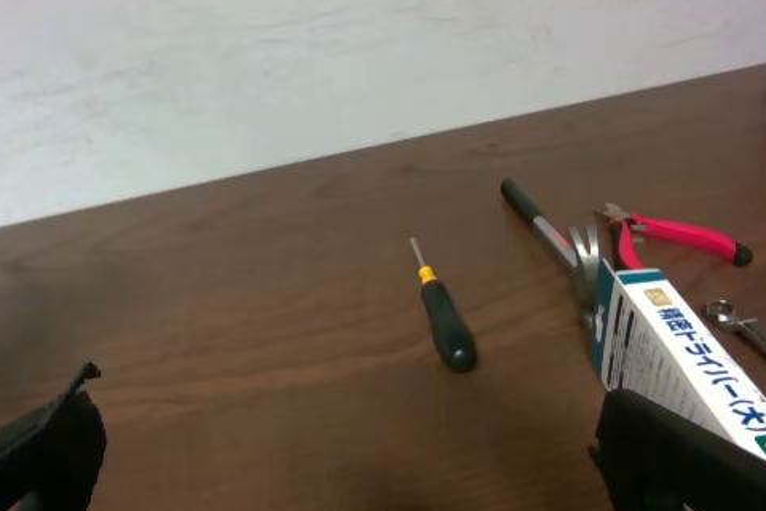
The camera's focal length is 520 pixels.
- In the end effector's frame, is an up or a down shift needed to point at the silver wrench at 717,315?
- down
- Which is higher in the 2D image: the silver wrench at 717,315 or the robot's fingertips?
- the silver wrench at 717,315
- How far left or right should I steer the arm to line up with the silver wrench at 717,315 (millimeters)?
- right by 220 mm
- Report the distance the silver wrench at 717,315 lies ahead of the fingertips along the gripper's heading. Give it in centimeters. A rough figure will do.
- 19 cm
